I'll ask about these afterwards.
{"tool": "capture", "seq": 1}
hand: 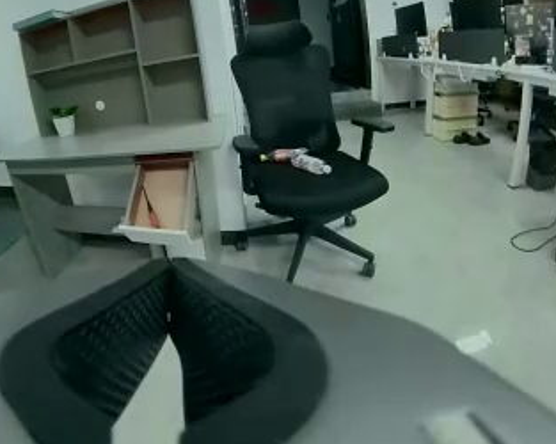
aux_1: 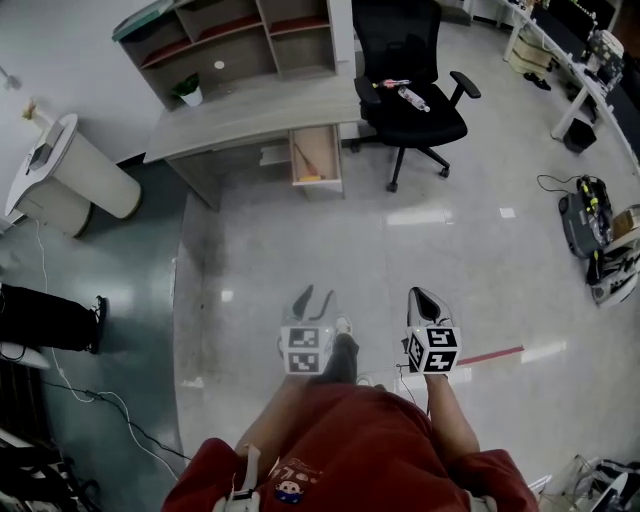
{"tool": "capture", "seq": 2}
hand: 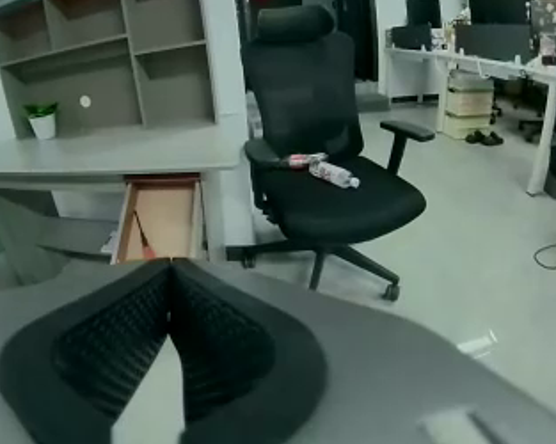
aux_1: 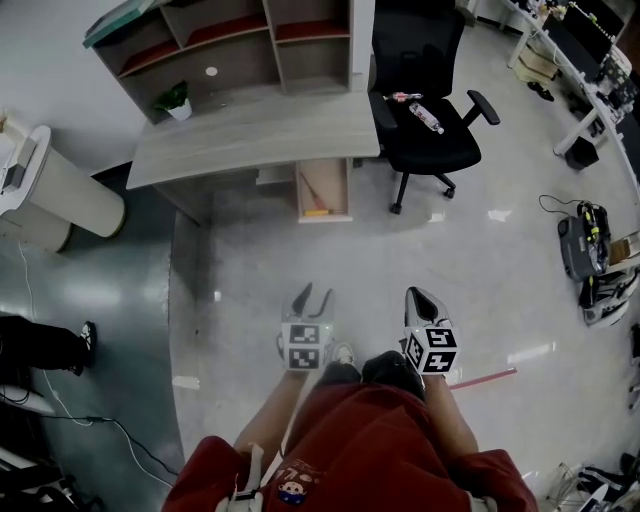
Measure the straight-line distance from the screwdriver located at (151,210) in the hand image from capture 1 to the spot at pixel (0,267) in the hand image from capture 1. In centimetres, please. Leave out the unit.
81
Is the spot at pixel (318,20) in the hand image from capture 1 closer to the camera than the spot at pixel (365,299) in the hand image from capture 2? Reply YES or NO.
NO
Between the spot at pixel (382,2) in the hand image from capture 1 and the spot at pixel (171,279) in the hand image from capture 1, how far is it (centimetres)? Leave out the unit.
411
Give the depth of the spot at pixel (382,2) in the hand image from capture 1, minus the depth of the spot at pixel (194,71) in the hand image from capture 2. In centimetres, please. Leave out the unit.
202
